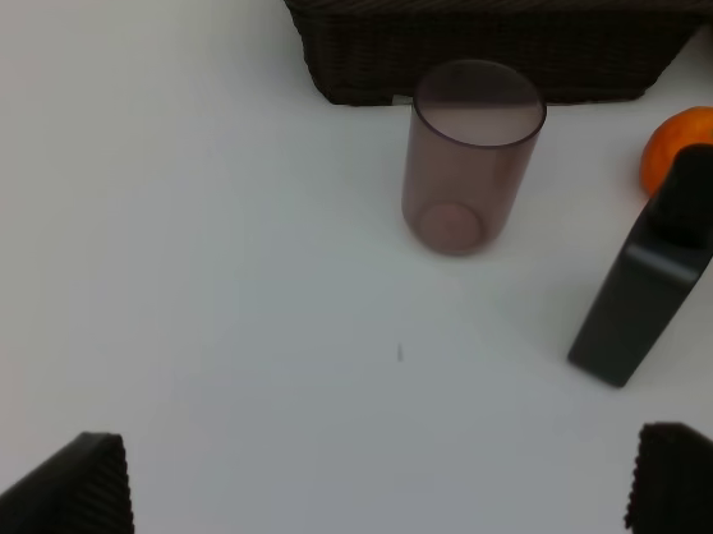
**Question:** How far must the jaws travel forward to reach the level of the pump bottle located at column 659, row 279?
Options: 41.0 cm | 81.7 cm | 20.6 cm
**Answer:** 20.6 cm

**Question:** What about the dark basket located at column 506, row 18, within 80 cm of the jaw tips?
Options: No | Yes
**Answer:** Yes

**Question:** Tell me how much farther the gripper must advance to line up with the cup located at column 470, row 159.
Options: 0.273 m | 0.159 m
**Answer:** 0.273 m

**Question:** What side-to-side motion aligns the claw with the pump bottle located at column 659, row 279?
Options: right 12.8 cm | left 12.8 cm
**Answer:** right 12.8 cm

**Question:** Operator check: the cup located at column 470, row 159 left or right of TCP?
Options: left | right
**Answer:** right

